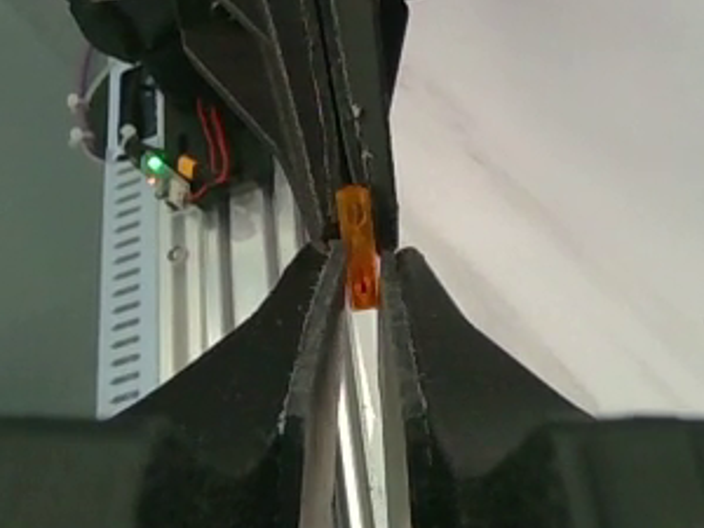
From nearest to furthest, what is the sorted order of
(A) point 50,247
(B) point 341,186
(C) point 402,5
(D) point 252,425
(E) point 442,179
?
(D) point 252,425 < (B) point 341,186 < (C) point 402,5 < (E) point 442,179 < (A) point 50,247

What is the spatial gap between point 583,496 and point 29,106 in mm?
687

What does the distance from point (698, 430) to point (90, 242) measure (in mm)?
579

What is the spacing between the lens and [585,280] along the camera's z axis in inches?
17.42

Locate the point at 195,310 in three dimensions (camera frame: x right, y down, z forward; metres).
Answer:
(-0.087, 0.025, 0.528)

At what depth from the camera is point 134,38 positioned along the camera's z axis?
0.513m

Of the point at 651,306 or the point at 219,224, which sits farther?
the point at 219,224

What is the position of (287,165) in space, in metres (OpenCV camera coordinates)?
(-0.011, -0.018, 0.164)

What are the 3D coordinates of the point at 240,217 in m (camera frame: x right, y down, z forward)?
(-0.065, -0.029, 0.546)

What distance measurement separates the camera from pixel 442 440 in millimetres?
73

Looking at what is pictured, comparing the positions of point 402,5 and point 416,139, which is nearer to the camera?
point 402,5

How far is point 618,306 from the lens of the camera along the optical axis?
16.98 inches

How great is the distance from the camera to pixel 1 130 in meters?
0.670

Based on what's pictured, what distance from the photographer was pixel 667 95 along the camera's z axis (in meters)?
0.465

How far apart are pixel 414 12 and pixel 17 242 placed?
0.979 ft

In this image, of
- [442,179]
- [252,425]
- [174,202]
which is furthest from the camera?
[174,202]

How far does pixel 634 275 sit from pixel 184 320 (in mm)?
248

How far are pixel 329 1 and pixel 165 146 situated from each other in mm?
445

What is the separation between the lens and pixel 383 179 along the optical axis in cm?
15.1

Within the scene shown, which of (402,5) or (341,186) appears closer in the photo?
(341,186)

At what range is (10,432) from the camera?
1.36 inches

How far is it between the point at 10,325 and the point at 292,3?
0.485 metres

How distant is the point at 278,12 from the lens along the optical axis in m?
0.148
